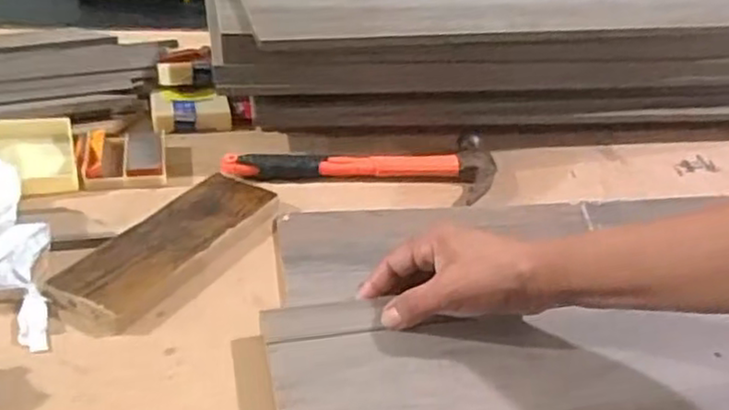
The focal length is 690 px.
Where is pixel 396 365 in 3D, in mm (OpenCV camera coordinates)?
(20, 100, 421)

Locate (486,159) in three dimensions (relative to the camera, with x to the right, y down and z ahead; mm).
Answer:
(115, -42, 646)

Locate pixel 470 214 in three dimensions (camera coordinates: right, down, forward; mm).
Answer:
(94, 9, 603)

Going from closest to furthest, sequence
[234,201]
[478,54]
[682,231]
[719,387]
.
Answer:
[682,231] < [719,387] < [234,201] < [478,54]

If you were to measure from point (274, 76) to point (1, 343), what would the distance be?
1.009 feet

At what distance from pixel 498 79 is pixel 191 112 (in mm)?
300

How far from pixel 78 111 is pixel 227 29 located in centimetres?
16.0

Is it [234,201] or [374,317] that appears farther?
[234,201]

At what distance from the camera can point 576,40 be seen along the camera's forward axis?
65.9 cm

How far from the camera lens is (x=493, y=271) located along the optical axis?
1.372 feet

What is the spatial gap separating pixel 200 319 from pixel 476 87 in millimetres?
356

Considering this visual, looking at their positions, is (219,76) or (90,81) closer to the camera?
(219,76)

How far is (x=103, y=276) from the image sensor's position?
48.4cm

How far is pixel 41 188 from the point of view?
0.576 meters

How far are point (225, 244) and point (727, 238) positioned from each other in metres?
0.345

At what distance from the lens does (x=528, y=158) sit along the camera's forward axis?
27.72 inches

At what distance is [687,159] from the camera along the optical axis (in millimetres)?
718

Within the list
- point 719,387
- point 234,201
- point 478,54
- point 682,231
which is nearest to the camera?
point 682,231

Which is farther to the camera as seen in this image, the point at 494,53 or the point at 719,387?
the point at 494,53

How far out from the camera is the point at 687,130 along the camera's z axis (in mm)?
755

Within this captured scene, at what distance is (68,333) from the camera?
1.494 ft

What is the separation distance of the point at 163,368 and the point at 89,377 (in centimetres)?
4.3

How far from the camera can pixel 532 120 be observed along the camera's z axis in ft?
2.345
